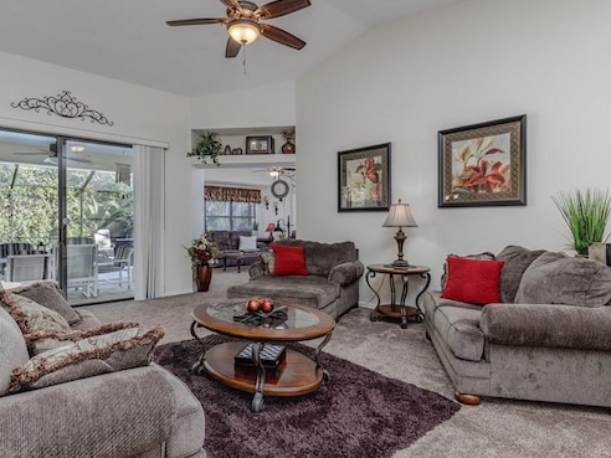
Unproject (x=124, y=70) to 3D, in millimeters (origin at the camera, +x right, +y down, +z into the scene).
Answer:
(-2434, -2138, 4876)

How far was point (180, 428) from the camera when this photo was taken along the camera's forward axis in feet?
4.19

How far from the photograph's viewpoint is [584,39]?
324 cm

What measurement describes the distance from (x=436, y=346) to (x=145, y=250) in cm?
430

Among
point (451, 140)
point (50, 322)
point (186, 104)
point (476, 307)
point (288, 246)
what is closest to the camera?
point (50, 322)

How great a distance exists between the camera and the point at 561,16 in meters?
3.34

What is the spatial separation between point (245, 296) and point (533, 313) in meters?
2.59

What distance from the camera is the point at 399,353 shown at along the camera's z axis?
10.4 feet

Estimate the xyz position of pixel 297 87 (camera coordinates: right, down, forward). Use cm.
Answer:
(-13, -216, 562)

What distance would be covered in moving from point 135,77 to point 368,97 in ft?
10.6

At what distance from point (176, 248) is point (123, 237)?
31.6 inches

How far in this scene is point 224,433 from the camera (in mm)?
1906

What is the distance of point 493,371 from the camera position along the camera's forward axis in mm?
2267

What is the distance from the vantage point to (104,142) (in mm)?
5161

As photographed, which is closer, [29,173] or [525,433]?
[525,433]

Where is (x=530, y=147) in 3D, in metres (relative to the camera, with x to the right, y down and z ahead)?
(2.08, -0.76, 3.51)

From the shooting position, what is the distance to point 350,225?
197 inches

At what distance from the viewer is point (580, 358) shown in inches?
85.6

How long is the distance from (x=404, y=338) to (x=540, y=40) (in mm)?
3021

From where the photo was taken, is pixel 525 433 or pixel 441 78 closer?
pixel 525 433

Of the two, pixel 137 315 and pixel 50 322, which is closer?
pixel 50 322

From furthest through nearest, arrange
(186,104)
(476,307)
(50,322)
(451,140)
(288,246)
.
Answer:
(186,104), (288,246), (451,140), (476,307), (50,322)

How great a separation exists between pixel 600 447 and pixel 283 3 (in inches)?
132
